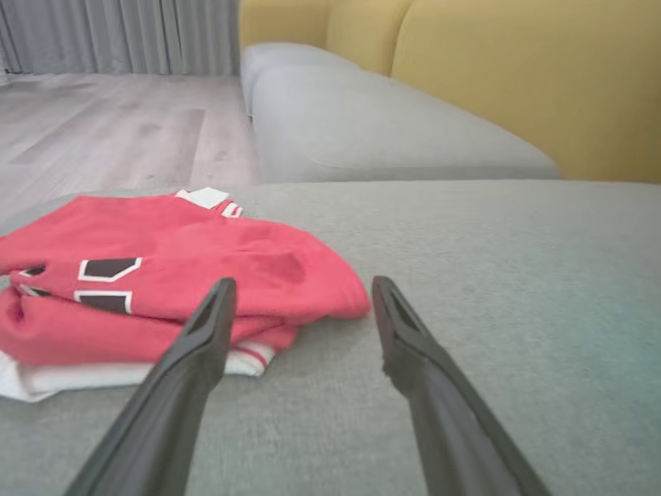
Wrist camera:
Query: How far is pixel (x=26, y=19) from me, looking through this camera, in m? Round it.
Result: 2.58 m
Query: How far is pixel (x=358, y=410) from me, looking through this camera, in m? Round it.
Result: 0.17 m
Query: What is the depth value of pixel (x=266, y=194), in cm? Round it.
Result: 37 cm
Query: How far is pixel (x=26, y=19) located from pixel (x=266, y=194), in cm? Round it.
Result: 380 cm
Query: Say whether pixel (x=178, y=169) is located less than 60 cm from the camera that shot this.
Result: no
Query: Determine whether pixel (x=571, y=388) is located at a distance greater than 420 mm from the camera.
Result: no
